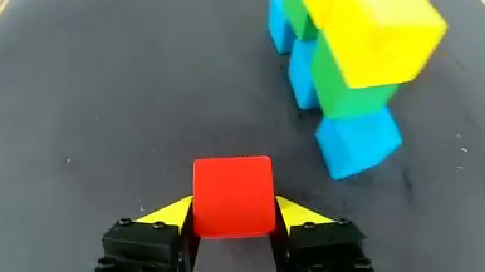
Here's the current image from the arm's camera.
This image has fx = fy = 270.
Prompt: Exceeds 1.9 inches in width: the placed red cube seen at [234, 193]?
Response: no

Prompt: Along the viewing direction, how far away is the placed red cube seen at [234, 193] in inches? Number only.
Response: 3.8

